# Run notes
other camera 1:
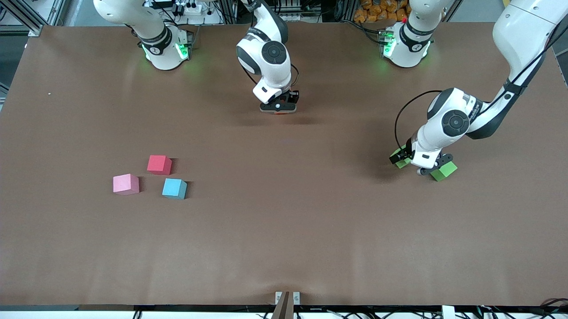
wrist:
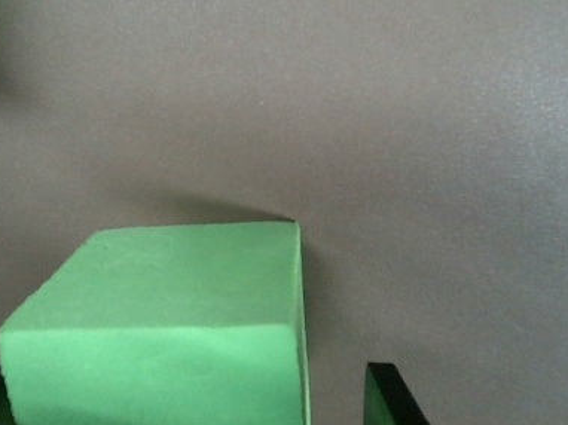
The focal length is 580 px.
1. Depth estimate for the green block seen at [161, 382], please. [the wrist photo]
Maybe 11.2 cm.
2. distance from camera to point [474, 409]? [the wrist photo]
Roughly 18.8 cm.
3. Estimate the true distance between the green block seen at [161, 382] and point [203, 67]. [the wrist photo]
Just about 8.3 cm.
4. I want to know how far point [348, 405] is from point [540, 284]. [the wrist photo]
The distance is about 6.8 cm.
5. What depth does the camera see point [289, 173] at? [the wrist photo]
Approximately 16.3 cm.
